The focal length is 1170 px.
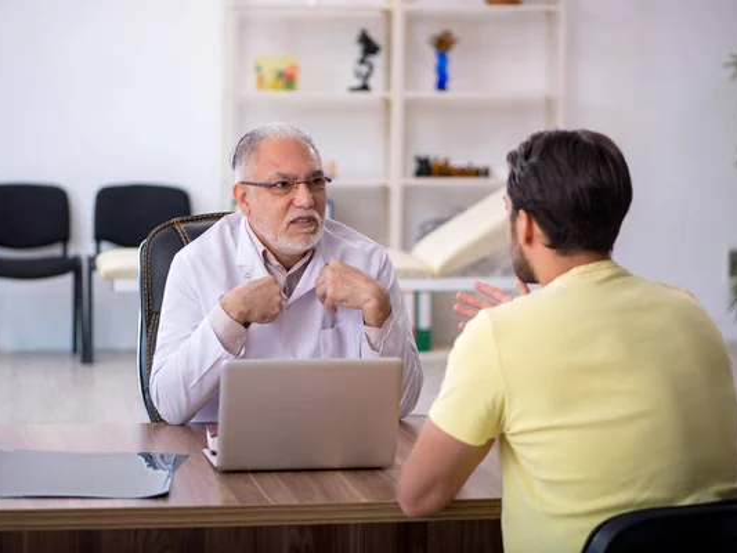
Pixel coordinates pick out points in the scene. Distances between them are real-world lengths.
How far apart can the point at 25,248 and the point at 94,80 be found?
3.26 feet

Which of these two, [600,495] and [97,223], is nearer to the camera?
[600,495]

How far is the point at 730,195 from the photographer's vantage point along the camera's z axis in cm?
694

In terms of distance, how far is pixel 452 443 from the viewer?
4.79ft

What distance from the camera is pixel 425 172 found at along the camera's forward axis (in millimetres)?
6478

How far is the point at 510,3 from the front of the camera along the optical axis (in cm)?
647

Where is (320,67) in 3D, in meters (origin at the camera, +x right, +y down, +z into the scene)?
(-0.27, -1.18, 6.58)

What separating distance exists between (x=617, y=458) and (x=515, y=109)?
18.0 feet

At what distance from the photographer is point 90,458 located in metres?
1.80

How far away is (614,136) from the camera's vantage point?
6777 millimetres

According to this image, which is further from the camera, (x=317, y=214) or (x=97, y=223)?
(x=97, y=223)

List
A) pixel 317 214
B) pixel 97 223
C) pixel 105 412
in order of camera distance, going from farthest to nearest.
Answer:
pixel 97 223 > pixel 105 412 > pixel 317 214

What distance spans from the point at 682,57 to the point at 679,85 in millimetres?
160

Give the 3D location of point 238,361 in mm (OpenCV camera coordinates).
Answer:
(-184, 120, 1654)

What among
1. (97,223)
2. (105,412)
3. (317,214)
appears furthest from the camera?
(97,223)

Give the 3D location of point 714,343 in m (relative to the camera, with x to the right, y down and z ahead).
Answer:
(0.45, 0.09, 1.52)

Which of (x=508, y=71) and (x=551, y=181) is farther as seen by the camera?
(x=508, y=71)

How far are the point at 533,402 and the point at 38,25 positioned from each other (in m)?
5.52

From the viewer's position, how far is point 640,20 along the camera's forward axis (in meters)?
6.78

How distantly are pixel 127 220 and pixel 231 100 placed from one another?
860mm

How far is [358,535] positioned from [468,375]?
36 centimetres

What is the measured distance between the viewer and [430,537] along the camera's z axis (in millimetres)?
1702

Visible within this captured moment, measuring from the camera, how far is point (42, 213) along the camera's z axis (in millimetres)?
6245
